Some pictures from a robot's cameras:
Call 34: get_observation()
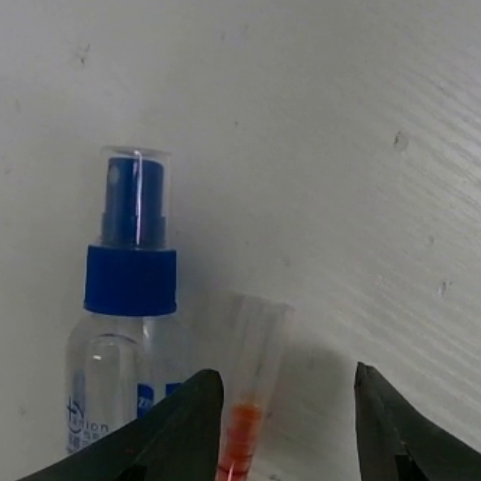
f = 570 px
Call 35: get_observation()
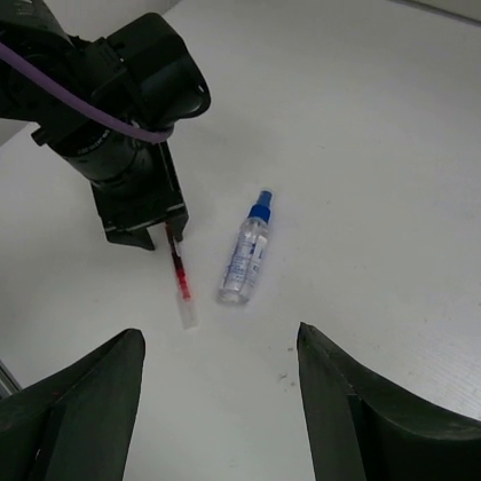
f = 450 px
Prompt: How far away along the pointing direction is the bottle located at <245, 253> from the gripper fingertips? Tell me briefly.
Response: The bottle located at <245, 253>: 0.23 metres.

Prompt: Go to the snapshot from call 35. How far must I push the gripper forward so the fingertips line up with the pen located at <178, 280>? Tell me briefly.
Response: 0.23 metres in the pointing direction.

